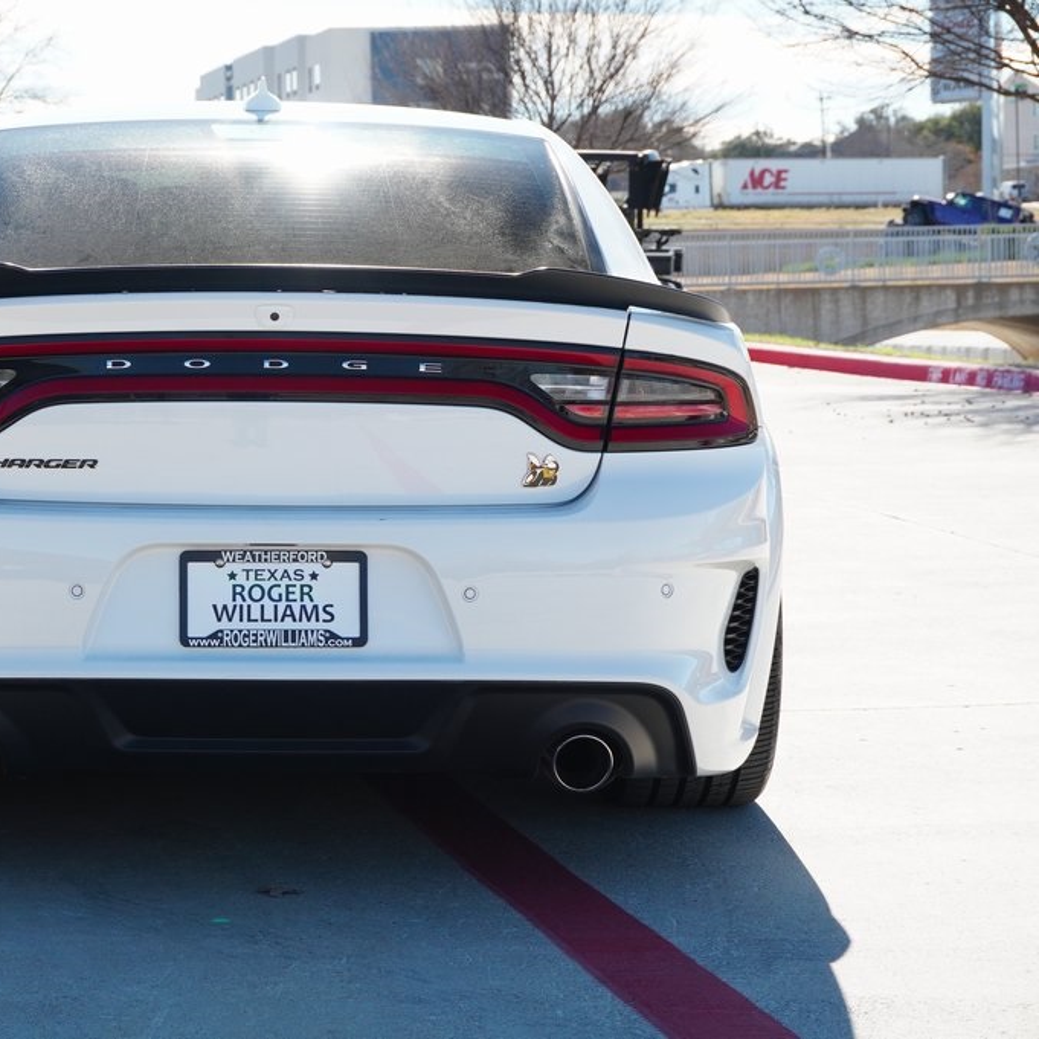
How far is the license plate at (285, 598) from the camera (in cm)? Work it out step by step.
Opposite edges: (178, 598), (368, 598)
Actual size ≈ 31.7 cm
Size in the image = 368 − 178 = 190 px
Focal length ≈ 3030 px
Distance = focal length × actual size / size in the image = 3030 × 31.7 / 190 = 505.5 cm
